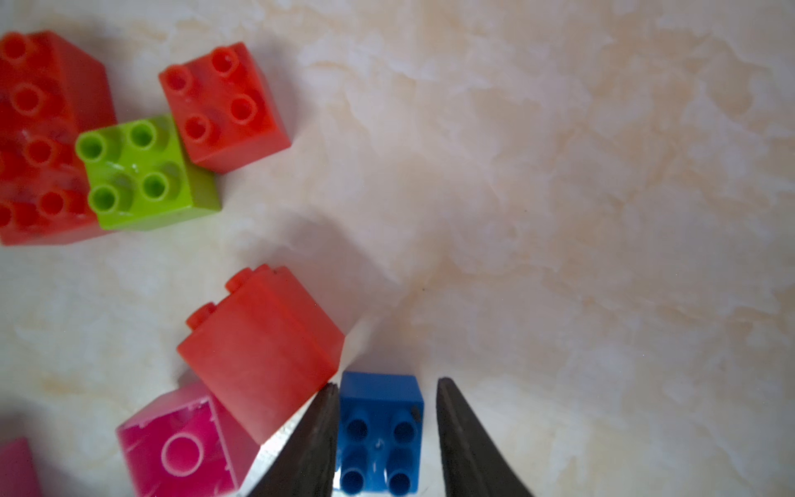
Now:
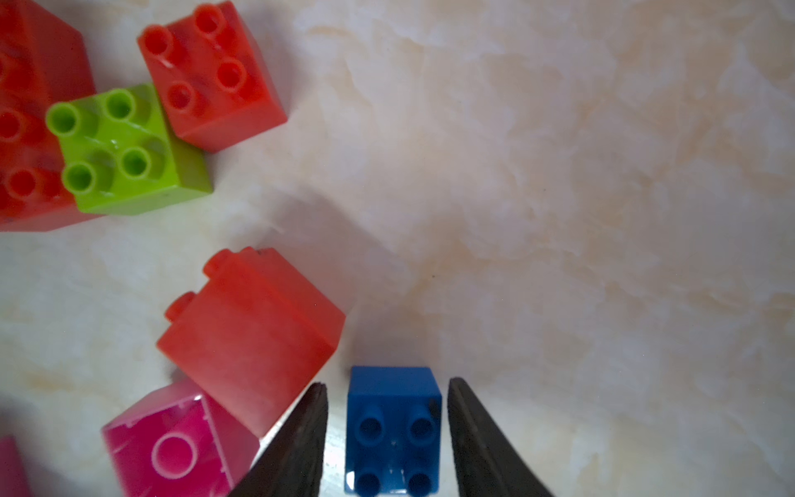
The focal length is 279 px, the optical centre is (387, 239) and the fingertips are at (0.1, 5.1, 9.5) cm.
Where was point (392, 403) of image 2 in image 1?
[378, 407]
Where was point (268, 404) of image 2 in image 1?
[270, 414]
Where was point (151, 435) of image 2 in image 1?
[161, 436]
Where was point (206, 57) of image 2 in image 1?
[220, 93]
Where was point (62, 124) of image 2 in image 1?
[89, 151]
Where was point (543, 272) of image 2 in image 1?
[524, 286]
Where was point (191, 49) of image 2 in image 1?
[207, 85]
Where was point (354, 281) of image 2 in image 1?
[350, 294]
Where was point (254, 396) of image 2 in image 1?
[258, 405]
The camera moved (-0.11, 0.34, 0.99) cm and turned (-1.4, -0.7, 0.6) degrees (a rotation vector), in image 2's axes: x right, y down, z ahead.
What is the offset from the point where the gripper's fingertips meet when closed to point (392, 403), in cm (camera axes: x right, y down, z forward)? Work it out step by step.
Same point in image 1: (378, 407)
Lens distortion: small
Corrected for the turn = (378, 407) rotated by (1.4, 0.7, -0.6) degrees = (383, 398)
Disparity in x = 383 - 392 = -9 px, too small to triangulate
Depth by eye ≈ 8.9 cm
Right of the camera ≈ 0.2 cm
Down from the camera ≈ 4.9 cm
Offset = (right, down, depth) - fingertips = (0.2, 4.9, 8.9) - (0.1, 5.1, 9.5) = (0.1, -0.2, -0.6) cm
Between the fingers? yes
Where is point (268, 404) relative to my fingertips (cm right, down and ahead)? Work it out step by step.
Same point in image 1: (270, 414)
Lens distortion: small
Corrected for the turn = (270, 414) rotated by (1.4, 0.7, -0.6) degrees = (277, 405)
Disparity in x = 277 - 268 = 9 px, too small to triangulate
Depth by eye ≈ 8.1 cm
Right of the camera ≈ -3.4 cm
Down from the camera ≈ 4.5 cm
Offset = (right, down, depth) - fingertips = (-3.4, 4.5, 8.1) - (0.1, 5.1, 9.5) = (-3.5, -0.6, -1.4) cm
Between the fingers? maybe
